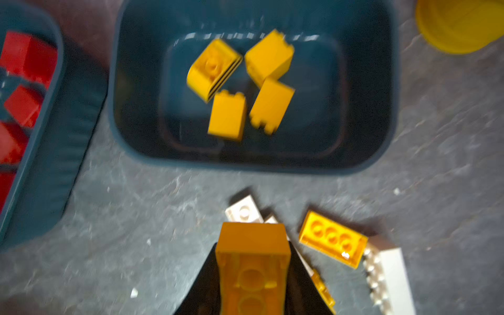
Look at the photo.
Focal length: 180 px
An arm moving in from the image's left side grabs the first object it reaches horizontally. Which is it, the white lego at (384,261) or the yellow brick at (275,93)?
The yellow brick.
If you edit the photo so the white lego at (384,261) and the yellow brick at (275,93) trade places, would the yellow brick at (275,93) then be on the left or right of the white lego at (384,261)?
Right.
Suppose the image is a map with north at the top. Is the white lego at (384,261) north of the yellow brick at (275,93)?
No.
